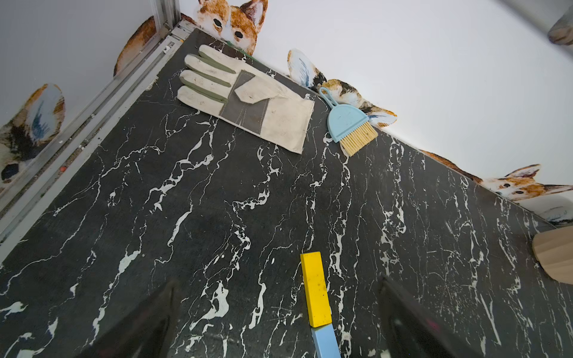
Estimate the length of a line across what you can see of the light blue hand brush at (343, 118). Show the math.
Physical span ≈ 16.1 cm
Edge pixels: (320, 87), (363, 146)
Span in the image = √((363 - 320)² + (146 - 87)²) = 73 px
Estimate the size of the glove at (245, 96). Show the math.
Physical span ≈ 24.3 cm
Edge pixels: (185, 70), (307, 124)
Span in the image = √((307 - 185)² + (124 - 70)²) = 133 px
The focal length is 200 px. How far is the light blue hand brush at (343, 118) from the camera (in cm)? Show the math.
Distance = focal length × physical span / span in the image = 200 × 16.1 / 73 = 44.1 cm
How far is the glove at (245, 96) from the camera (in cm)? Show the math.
Distance = focal length × physical span / span in the image = 200 × 24.3 / 133 = 36.5 cm
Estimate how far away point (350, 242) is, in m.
0.35
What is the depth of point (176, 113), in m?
0.34
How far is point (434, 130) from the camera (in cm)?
47.4
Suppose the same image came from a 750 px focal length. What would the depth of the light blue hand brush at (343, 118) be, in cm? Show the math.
Distance = focal length × physical span / span in the image = 750 × 16.1 / 73 = 165.4 cm
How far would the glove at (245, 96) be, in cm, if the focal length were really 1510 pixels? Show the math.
Distance = focal length × physical span / span in the image = 1510 × 24.3 / 133 = 275.9 cm
